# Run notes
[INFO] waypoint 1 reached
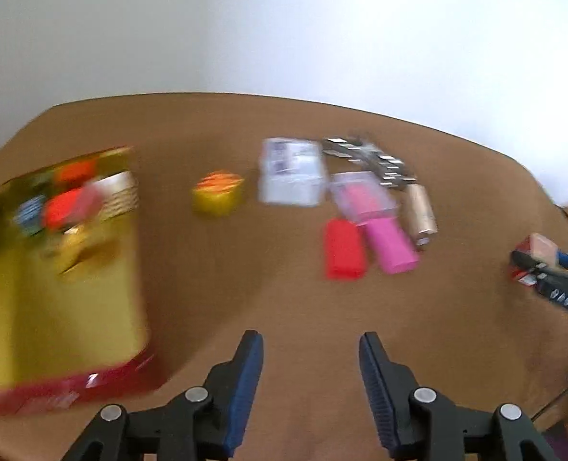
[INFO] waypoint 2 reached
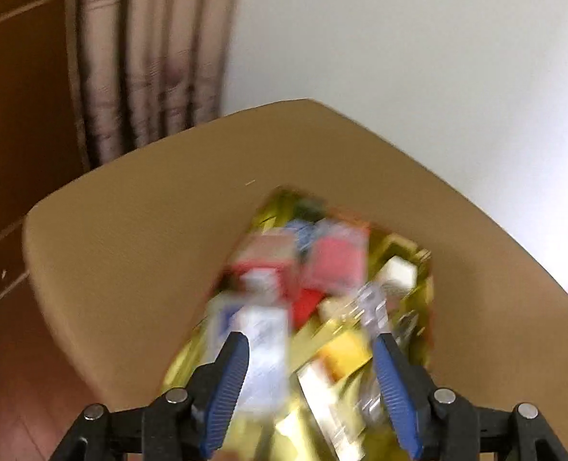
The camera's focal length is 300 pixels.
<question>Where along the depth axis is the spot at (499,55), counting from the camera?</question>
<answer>approx. 34.0 cm</answer>
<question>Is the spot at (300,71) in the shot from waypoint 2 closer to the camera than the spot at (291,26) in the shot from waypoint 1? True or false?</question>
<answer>false</answer>
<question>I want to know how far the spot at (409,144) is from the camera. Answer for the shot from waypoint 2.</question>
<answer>approx. 55.0 cm</answer>
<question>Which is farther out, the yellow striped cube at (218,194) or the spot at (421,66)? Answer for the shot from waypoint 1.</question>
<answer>the spot at (421,66)</answer>
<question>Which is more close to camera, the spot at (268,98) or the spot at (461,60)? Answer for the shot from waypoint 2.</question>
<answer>the spot at (461,60)</answer>
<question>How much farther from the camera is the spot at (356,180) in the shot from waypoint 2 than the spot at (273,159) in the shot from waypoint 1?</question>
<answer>9.1 cm</answer>
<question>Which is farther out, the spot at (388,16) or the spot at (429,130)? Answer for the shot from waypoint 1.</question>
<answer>the spot at (429,130)</answer>
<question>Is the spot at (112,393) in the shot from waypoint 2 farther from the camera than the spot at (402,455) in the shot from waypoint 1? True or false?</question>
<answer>true</answer>
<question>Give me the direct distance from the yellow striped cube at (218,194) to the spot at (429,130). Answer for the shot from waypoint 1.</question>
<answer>approx. 49.3 cm</answer>
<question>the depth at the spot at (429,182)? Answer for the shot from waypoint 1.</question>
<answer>approx. 39.9 cm</answer>
